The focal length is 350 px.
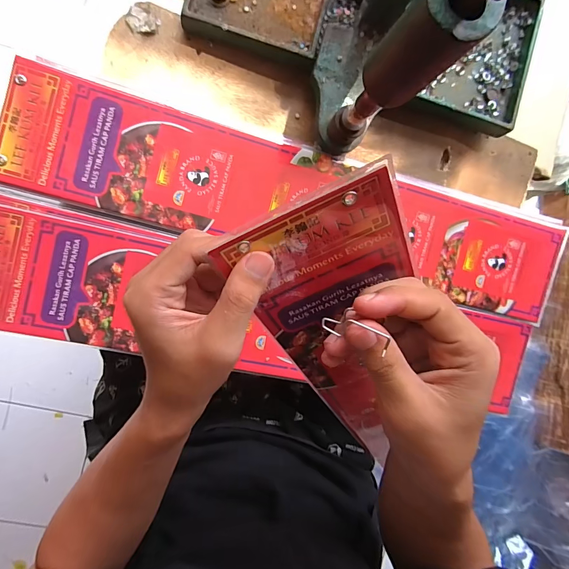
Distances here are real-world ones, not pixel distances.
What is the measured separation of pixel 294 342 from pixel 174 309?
0.104 metres

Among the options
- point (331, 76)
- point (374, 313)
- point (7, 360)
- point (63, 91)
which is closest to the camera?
point (374, 313)

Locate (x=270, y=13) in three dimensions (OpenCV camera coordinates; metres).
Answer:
(-0.015, -0.271, 0.330)

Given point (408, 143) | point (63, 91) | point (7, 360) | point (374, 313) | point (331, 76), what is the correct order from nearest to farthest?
point (374, 313), point (63, 91), point (331, 76), point (408, 143), point (7, 360)

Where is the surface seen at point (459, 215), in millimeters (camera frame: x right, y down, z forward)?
(185, -76, 386)

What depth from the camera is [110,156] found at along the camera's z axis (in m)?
0.303

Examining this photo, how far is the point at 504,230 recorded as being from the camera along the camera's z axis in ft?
1.302

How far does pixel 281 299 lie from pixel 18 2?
1.333 metres

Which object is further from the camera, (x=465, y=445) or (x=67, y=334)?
(x=67, y=334)

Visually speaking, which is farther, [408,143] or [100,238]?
[408,143]

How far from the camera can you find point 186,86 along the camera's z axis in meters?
0.328

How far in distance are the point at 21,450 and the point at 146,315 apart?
3.820 ft

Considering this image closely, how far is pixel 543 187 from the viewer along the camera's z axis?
1231mm

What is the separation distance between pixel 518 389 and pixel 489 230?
1.173 meters

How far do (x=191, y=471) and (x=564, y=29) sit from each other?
36.83 inches

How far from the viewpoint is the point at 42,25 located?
92.2 cm

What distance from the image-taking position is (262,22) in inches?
12.96

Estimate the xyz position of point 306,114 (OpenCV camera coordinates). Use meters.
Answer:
(0.021, -0.181, 0.359)

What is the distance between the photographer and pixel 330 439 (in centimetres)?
45.7

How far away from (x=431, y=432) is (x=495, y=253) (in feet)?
0.909

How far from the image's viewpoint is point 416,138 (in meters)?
0.389

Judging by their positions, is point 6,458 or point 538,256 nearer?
point 538,256

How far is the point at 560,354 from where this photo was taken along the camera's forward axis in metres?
1.244
